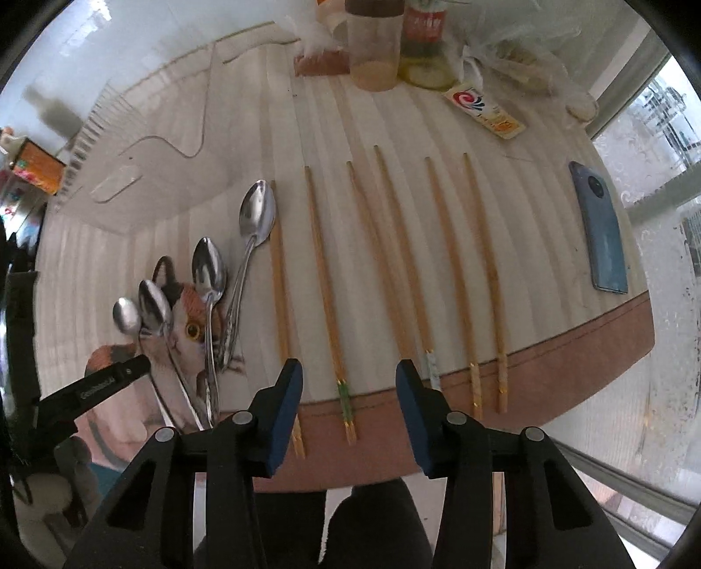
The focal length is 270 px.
Query: The point at 194,226 closer than 110 millimeters to the lens?
Result: no
Query: What depth does the camera see the point at 372,205 at (millimetres)?
Result: Its depth is about 213 millimeters.
Query: distance camera the green-tipped chopstick
Measure in millimetres.
Result: Somewhere near 205 millimeters.
Query: Based on this photo, what's the distance between the point at 512,266 and the worktop at 438,145 (millimetres)?
Result: Somewhere around 134 millimeters.
